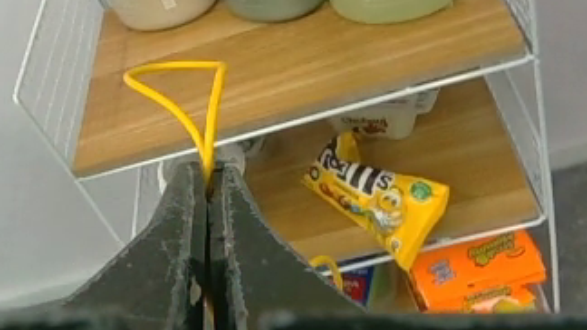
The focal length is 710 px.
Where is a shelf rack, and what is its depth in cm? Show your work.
Position in the image: (316, 67)
Opposite edges: (21, 105), (539, 58)
Size in pixels = √((539 - 21)² + (105 - 58)²) = 520 px
True size ≈ 31.2 cm
Distance = focal length × true size / size in pixels = 710 × 31.2 / 520 = 42.6 cm
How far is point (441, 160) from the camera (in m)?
0.561
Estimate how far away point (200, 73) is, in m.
0.492
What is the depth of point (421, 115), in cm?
60.2
